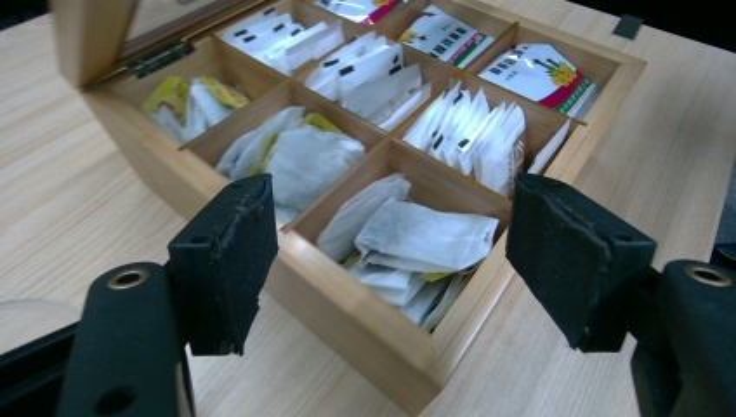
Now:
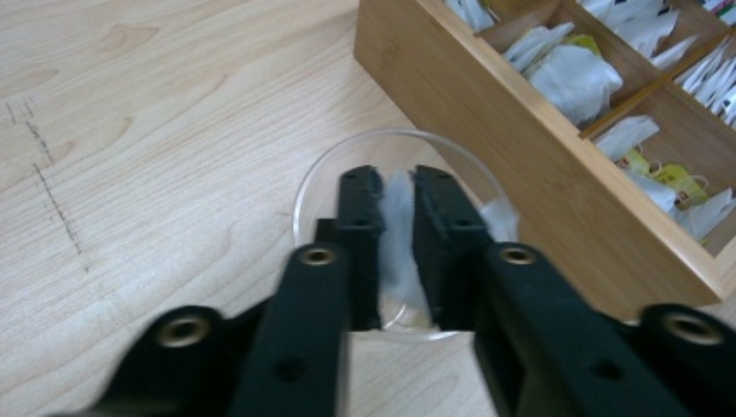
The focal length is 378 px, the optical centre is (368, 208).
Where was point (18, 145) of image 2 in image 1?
out of view
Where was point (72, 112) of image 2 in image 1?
out of view
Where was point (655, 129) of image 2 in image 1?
[407, 184]
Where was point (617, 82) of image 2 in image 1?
[357, 149]
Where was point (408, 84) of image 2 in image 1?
[176, 200]
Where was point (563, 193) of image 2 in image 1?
[299, 291]
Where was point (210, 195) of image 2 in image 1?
out of view
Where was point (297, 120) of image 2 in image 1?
[71, 267]
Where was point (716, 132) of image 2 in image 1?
[449, 179]
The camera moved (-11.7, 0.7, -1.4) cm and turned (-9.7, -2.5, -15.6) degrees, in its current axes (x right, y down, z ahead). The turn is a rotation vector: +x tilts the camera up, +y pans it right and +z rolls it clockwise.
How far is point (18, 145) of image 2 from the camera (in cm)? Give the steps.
In image 1: out of view, so can't triangulate
Depth ≈ 21.1 cm
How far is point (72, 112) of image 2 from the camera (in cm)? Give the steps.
In image 1: out of view, so can't triangulate
Depth ≈ 22.4 cm
